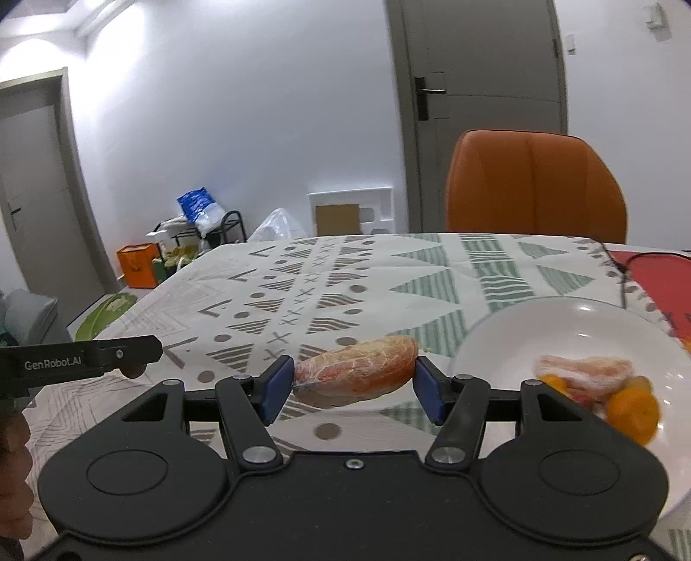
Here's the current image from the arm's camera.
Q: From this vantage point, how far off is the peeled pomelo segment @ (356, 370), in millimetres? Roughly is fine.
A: 126 millimeters from the camera.
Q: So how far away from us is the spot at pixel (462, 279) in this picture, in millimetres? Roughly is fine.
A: Estimated at 355 millimeters.
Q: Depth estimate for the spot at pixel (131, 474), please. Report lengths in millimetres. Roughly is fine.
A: Maybe 41 millimeters.
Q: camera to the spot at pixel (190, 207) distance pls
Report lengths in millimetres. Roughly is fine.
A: That's 1688 millimeters.
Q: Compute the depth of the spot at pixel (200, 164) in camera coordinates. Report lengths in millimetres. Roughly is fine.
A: The camera is 1761 millimeters from the spot at pixel (200, 164).
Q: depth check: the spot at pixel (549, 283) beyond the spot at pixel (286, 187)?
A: No
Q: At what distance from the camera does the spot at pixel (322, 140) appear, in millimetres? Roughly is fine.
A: 1578 millimeters, roughly.
